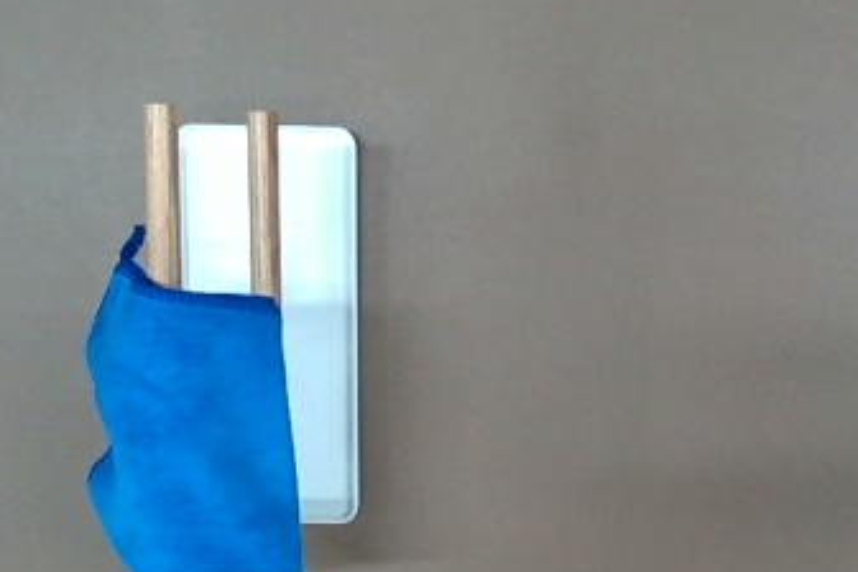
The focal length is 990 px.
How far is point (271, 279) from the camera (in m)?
0.507
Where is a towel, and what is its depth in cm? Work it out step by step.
Position in the image: (190, 486)
Endpoints: (106, 425), (287, 412)
Span in the image = sqrt((287 - 106)^2 + (425 - 412)^2) = 181 px
Physical span: about 8.2 cm
Depth = focal length * physical span / span in the image = 990 * 8.2 / 181 = 44.9 cm
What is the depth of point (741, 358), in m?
0.621
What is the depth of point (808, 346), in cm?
62.2
